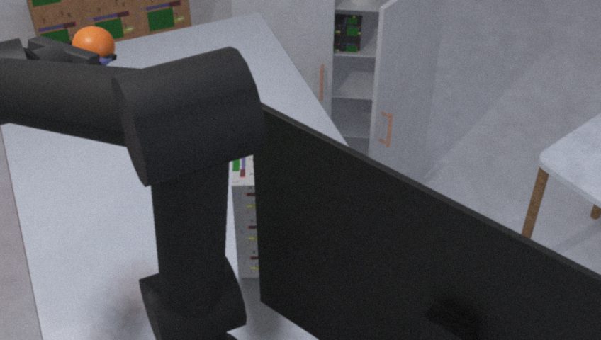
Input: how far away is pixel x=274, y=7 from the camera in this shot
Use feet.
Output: 7.5
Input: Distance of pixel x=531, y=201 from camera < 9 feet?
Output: yes
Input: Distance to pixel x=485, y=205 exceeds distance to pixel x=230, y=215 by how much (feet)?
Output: 4.0
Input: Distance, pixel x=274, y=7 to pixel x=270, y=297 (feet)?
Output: 4.3
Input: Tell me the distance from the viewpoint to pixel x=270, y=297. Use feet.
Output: 3.7
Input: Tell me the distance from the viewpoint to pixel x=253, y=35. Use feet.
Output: 5.8
